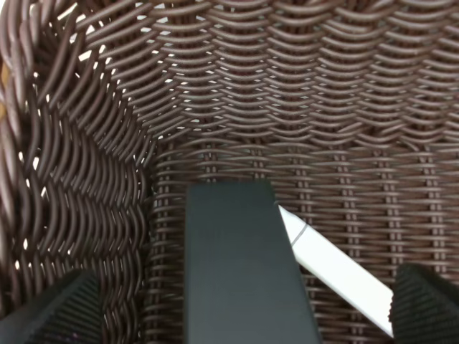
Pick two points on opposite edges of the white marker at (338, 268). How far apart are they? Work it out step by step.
Actual size: about 1.6 cm
Endpoints: (325, 285), (348, 256)
Apparent size = sqrt((348 - 325)^2 + (285 - 256)^2) = 37 px
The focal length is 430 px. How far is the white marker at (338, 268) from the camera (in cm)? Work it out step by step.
Depth = focal length * actual size / apparent size = 430 * 1.6 / 37 = 18.6 cm
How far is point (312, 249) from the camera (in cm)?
19.0
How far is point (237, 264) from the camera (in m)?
0.13
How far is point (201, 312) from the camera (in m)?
0.12
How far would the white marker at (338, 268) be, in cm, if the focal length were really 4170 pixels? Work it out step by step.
Depth = focal length * actual size / apparent size = 4170 * 1.6 / 37 = 180.3 cm
